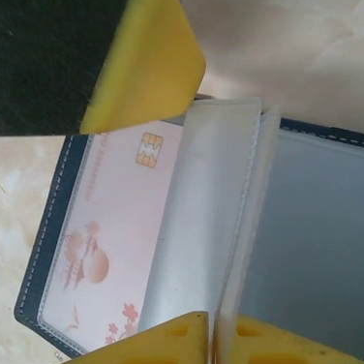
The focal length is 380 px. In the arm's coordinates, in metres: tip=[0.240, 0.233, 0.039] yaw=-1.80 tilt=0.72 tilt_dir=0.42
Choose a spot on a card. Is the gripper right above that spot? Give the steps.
Card: at (110, 230)
Spot straight below the gripper: (252, 310)
Error right in the image ≈ -0.053 m
Error up in the image ≈ 0.024 m
Image right, in the arm's axes = (cos(yaw), sin(yaw)) = (cos(-1.80), sin(-1.80)) = (-0.227, -0.974)
Image up, in the arm's axes = (-sin(yaw), cos(yaw)) = (0.974, -0.227)
Move = error right × image right + error up × image up = -0.053 × (-0.227, -0.974) + 0.024 × (0.974, -0.227) = (0.035, 0.046) m
Target = tip + move = (0.240, 0.233) + (0.035, 0.046) = (0.275, 0.279) m
Distance to move = √(0.035² + 0.046²) = 0.058 m
Lined up (within 0.02 m)? 0.058 ≥ 0.02, so no
